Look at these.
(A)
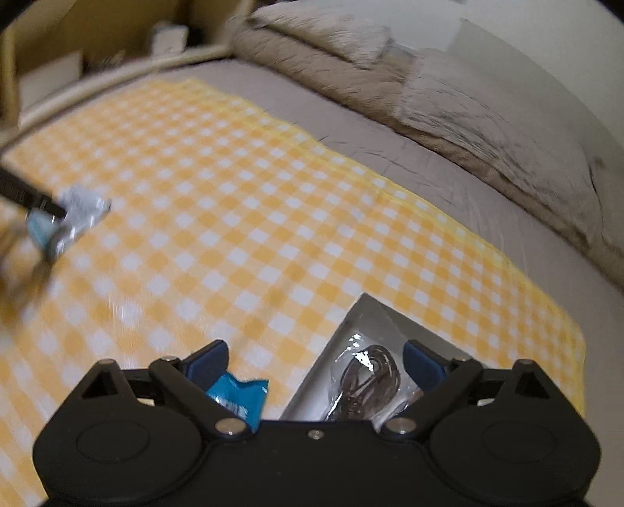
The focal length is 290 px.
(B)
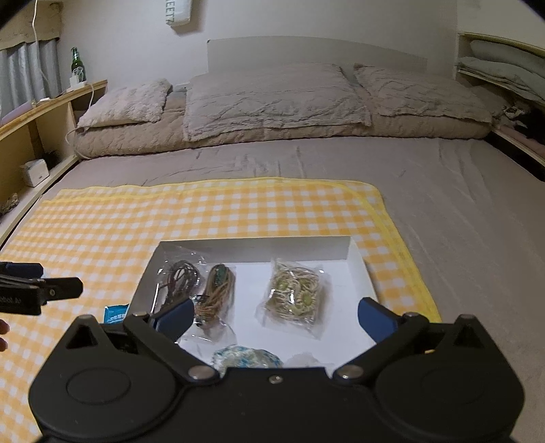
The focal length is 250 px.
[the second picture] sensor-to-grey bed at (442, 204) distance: 530mm.
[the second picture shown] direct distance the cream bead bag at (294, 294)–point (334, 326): 70mm.
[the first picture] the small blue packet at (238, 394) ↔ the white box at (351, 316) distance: 106mm.
